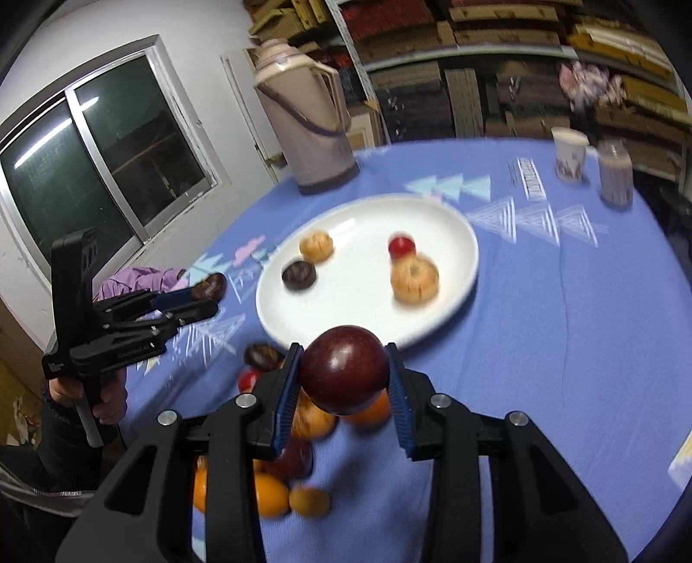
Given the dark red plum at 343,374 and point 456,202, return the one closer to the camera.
the dark red plum at 343,374
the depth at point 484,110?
105 centimetres
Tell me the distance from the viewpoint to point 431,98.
107 centimetres
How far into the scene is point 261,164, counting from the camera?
152 centimetres
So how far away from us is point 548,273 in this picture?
22 centimetres
